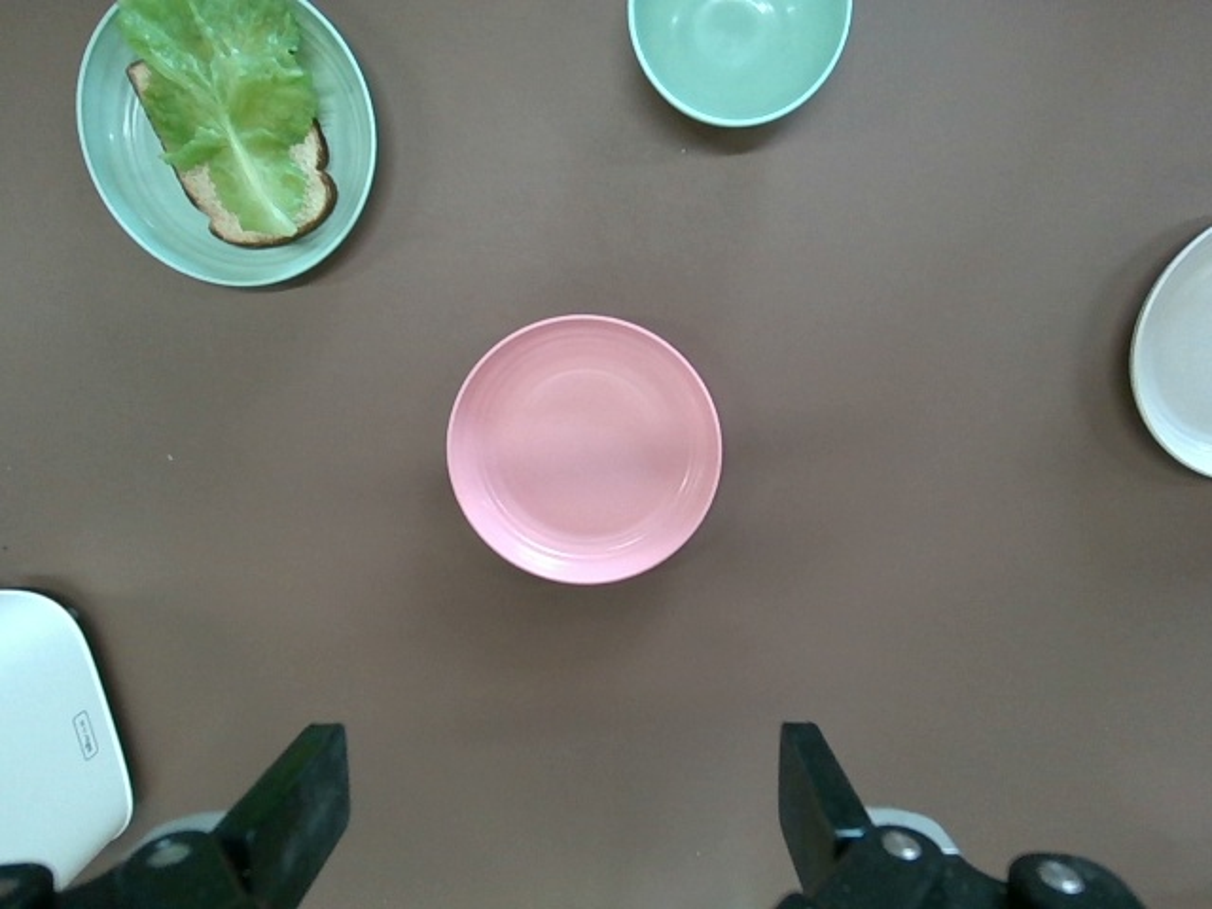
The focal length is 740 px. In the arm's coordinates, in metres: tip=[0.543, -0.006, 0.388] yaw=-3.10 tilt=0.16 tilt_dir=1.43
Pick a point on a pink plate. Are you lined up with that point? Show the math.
Pink plate: pixel (582, 440)
Spot straight below the gripper: (613, 417)
Offset right in the image ≈ -0.024 m
Offset up in the image ≈ -0.017 m
Image right, in the arm's axes = (cos(yaw), sin(yaw)) = (cos(-3.10), sin(-3.10)) = (-0.999, -0.042)
Image up, in the arm's axes = (-sin(yaw), cos(yaw)) = (0.042, -0.999)
Move = offset right × image right + offset up × image up = -0.024 × (-0.999, -0.042) + (-0.017) × (0.042, -0.999) = (0.023, 0.018) m
Goal = tip + move = (0.543, -0.006) + (0.023, 0.018) = (0.566, 0.012) m
Distance to move = √(0.023² + 0.018²) = 0.029 m
Lined up (within 0.02 m)? 0.029 ≥ 0.02, so no
